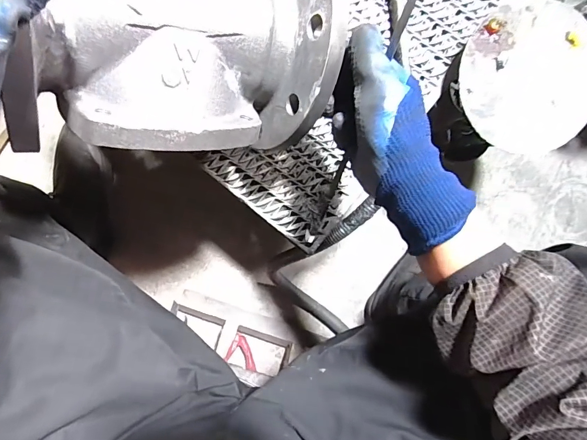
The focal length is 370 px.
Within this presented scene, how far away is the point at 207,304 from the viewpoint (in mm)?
644

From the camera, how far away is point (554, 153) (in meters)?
0.708

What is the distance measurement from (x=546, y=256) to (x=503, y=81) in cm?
26.0

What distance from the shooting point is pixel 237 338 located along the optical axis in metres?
0.633

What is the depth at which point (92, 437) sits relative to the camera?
0.289m

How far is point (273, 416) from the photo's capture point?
0.348 m

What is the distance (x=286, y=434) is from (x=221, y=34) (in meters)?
0.340

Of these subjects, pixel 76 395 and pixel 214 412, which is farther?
pixel 214 412

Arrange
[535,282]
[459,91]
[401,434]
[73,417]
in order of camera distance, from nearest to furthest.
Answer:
[535,282], [73,417], [401,434], [459,91]

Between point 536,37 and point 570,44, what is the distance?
43mm

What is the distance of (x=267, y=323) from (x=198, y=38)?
518mm

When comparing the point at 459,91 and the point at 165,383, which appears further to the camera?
the point at 459,91

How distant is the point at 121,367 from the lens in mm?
311

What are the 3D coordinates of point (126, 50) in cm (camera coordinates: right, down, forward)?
(-11.0, -11.2, 23.6)

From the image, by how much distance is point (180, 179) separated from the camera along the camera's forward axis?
0.643 meters

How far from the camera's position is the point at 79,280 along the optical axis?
0.314 metres

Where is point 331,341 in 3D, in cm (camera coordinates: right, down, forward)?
(4.0, 13.0, 40.5)

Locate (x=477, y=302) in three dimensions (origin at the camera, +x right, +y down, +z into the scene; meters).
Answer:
(0.113, 0.051, 0.240)

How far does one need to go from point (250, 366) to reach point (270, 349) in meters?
0.048

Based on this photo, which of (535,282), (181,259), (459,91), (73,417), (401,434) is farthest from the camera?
(181,259)

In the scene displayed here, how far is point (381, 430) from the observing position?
0.326 meters

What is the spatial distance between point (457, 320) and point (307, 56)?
0.718 feet
